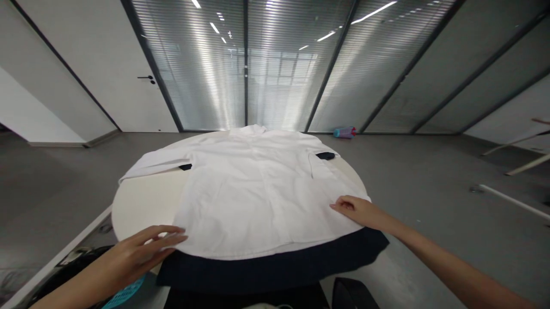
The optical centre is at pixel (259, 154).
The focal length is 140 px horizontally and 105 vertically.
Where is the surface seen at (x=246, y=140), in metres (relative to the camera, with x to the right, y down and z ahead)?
(-0.060, -0.088, 0.626)

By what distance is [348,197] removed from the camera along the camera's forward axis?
0.34m

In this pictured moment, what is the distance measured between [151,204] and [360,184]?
617 mm

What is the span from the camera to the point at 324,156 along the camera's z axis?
0.57 m

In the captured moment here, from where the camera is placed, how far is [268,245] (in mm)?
266

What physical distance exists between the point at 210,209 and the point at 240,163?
203mm

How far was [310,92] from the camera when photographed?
2.04 meters

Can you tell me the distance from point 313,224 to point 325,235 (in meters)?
0.03

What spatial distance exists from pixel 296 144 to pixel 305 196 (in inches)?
13.01

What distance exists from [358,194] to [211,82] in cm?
392.3

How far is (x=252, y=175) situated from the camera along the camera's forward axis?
0.44 metres

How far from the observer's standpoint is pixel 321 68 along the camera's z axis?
1790mm

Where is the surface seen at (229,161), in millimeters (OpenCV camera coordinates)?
(-103, 30, 483)

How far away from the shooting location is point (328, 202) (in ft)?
1.17

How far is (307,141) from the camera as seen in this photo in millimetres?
656

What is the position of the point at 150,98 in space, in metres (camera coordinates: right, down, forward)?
(-1.481, -1.014, 1.850)

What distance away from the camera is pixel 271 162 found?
0.50 metres
